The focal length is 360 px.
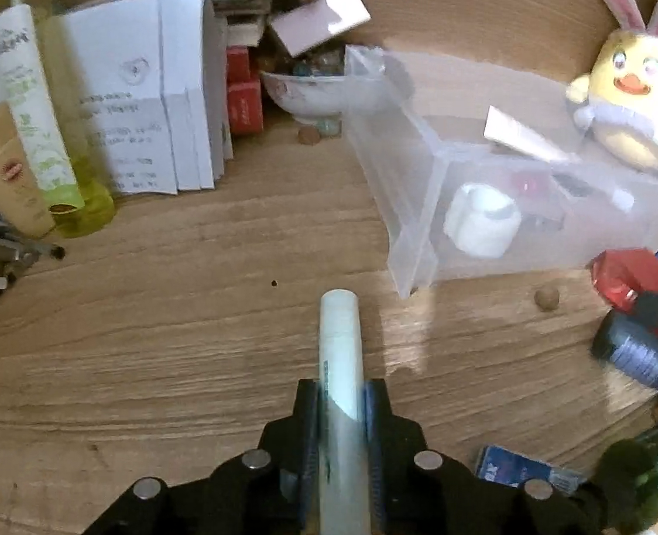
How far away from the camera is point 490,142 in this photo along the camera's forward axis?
0.28 meters

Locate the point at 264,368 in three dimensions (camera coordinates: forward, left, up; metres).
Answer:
(0.143, 0.027, -0.041)

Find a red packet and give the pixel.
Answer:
(631, 280)

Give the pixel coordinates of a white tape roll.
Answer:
[482,221]

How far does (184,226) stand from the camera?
0.20m

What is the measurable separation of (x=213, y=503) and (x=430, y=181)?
0.12 m

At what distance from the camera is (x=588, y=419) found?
123 millimetres

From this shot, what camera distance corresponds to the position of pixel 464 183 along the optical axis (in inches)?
4.86

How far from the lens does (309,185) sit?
0.761ft

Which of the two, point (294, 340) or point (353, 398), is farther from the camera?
point (294, 340)

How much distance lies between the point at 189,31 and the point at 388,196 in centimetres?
14.0

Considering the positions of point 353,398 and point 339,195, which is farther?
point 339,195

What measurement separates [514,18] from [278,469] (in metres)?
0.46

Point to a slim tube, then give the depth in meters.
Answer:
(341, 367), 0.119 meters

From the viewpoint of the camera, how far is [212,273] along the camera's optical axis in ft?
0.59

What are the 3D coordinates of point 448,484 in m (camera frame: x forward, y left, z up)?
(0.061, -0.024, -0.044)

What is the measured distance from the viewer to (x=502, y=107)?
262 mm

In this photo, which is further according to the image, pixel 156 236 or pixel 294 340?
pixel 156 236

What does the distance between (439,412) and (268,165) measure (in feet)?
0.65

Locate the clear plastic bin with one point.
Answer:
[426,250]

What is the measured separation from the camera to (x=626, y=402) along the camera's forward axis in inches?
4.96
